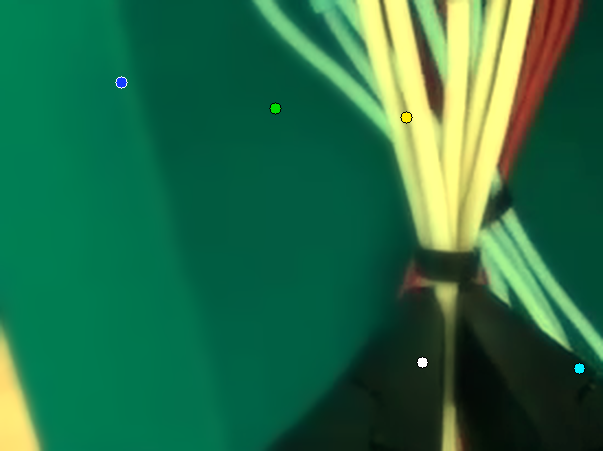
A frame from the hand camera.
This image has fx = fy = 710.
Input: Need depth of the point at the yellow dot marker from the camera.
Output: 4.0 in
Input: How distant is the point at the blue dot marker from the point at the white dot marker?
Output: 4.6 in
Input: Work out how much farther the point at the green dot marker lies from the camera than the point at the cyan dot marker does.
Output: 3.7 in
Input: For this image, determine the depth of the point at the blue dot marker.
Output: 6.6 in
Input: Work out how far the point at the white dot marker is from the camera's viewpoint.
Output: 3.0 in
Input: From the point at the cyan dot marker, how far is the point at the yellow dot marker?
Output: 1.7 in
